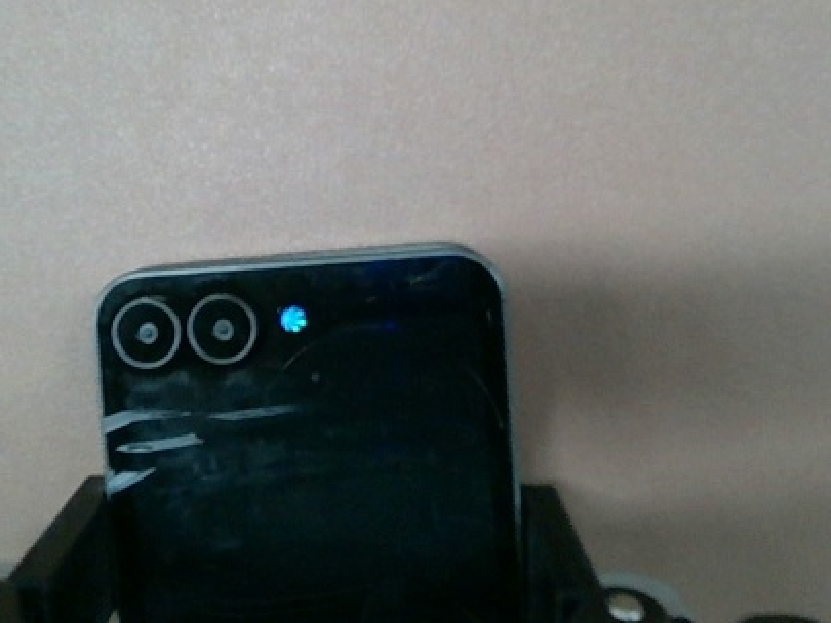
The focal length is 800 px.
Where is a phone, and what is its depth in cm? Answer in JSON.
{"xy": [314, 492], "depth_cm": 14.1}
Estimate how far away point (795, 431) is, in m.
0.148
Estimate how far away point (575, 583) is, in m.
0.117
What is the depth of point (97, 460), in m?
0.158
